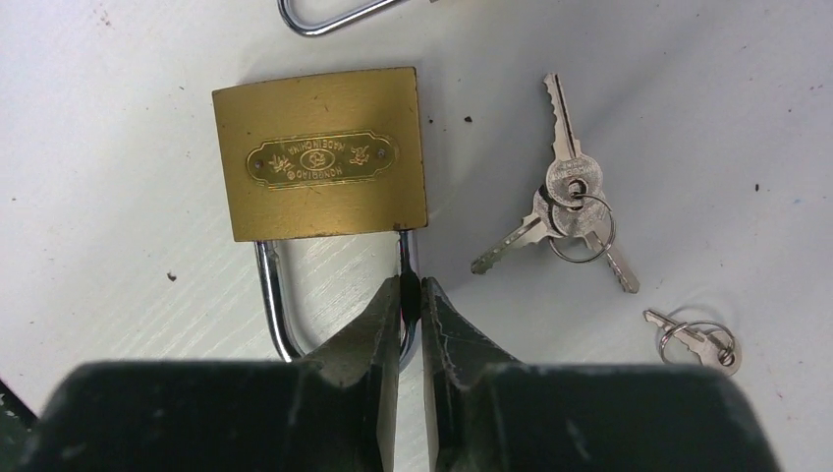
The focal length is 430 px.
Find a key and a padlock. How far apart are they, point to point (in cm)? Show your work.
Key: at (706, 344), depth ≈ 14.4 cm
Padlock: at (319, 132), depth ≈ 13.1 cm
Difference in the image plane ≈ 14.7 cm
Depth difference = 14.4 − 13.1 = 1.3 cm
Straight-line distance = √(difference in the image plane² + depth difference²) = √(14.7² + 1.3²) = 14.8 cm
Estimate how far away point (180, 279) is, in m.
0.163
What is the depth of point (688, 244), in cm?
14.1
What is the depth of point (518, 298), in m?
0.150
